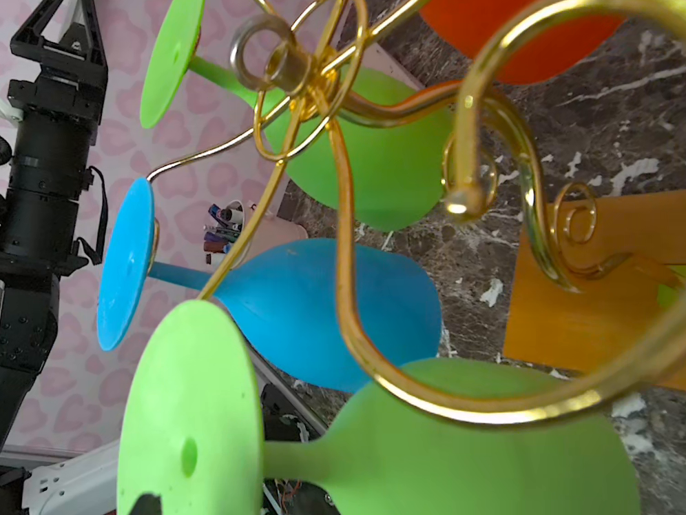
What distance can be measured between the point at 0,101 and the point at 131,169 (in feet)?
1.324

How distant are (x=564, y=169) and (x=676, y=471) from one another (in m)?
0.219

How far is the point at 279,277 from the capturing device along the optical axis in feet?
0.747

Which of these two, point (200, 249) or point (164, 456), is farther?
point (200, 249)

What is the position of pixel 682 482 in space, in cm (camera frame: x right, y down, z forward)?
(19.4, 12.6, 34.0)

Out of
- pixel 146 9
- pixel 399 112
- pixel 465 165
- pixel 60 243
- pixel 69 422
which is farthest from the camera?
pixel 69 422

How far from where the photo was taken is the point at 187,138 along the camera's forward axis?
0.739 m

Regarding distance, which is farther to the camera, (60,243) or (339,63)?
(60,243)

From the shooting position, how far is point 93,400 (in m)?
0.732

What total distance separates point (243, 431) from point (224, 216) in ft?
1.831

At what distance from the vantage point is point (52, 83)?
293mm

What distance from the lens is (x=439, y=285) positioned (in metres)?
0.508

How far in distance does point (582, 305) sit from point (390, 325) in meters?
0.200

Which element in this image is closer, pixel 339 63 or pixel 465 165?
pixel 465 165

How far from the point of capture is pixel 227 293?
0.223 m

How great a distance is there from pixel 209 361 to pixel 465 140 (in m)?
0.074

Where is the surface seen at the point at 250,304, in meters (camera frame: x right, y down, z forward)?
(-0.047, 0.022, 0.223)

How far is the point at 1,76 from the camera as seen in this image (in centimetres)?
55.3

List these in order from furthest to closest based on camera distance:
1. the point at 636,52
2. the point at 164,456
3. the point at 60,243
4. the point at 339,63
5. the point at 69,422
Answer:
the point at 69,422 > the point at 636,52 > the point at 60,243 > the point at 339,63 > the point at 164,456

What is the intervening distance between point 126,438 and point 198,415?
46 mm

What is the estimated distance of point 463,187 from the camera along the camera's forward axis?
3.02 inches

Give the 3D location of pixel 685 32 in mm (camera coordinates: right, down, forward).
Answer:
(36, -23, 62)

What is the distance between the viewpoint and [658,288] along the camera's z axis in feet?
1.180
